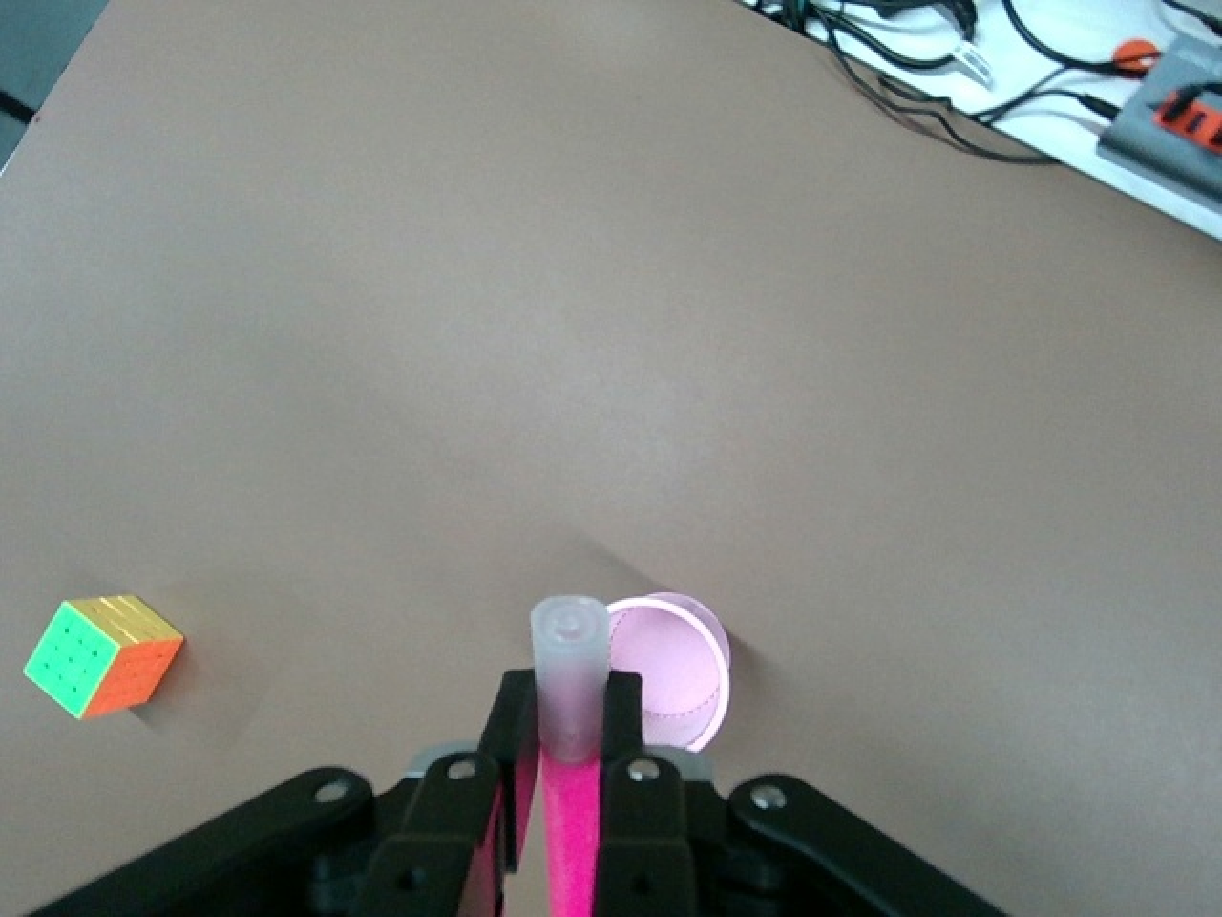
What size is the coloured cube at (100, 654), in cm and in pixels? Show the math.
Actual size ≈ 8.6 cm
Edge pixels: (51, 622), (155, 689)
Size in pixels = √((155 − 51)² + (689 − 622)²) = 124 px
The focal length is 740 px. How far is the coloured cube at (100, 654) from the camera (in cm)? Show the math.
Distance = focal length × actual size / size in pixels = 740 × 8.6 / 124 = 51.3 cm
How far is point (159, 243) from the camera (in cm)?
60.5
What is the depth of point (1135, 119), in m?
0.438
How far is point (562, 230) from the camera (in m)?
0.535
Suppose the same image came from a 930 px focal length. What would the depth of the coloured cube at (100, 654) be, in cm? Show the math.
Distance = focal length × actual size / size in pixels = 930 × 8.6 / 124 = 64.5 cm
